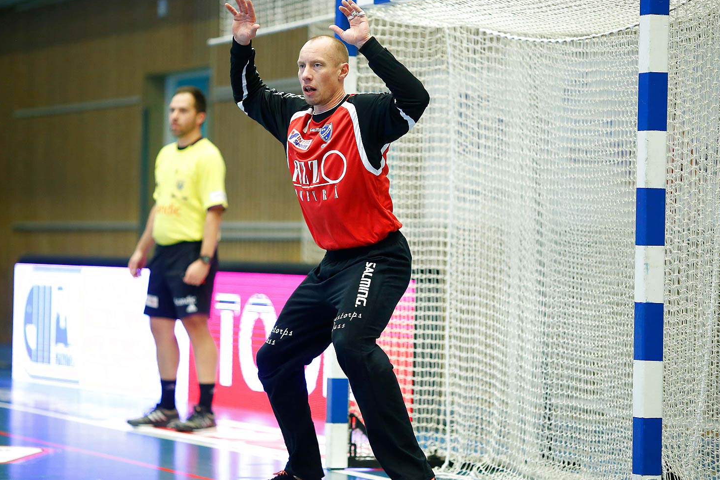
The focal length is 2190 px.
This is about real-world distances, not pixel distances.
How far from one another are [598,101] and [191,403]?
725 centimetres

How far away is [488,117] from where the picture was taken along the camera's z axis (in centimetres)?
1200

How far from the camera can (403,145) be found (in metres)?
13.8

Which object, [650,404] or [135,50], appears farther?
[135,50]

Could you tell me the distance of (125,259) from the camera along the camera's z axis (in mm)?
20013

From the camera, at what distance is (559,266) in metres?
11.1

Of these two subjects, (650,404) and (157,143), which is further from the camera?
(157,143)

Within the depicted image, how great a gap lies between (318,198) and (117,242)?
20927 millimetres

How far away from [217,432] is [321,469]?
467 cm

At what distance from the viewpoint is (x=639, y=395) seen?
860 centimetres

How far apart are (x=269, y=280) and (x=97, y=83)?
14.4 m

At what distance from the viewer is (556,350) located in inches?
431

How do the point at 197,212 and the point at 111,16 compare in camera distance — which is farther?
the point at 111,16

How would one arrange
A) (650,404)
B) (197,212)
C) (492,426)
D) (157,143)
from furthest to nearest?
(157,143)
(197,212)
(492,426)
(650,404)

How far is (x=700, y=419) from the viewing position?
956 centimetres

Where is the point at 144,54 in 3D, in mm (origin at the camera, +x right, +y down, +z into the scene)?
(-2842, -2454, 28850)

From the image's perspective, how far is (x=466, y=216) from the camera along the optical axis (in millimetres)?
12193

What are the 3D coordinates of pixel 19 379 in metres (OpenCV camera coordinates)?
(-3.24, 1.33, 20.80)

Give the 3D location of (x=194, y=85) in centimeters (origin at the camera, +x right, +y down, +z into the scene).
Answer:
(-219, -204, 2895)

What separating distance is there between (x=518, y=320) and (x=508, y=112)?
3.84 ft

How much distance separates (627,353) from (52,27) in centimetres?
2255

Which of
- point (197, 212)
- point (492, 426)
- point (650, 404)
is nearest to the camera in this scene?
point (650, 404)

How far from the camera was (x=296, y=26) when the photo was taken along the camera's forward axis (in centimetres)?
1871
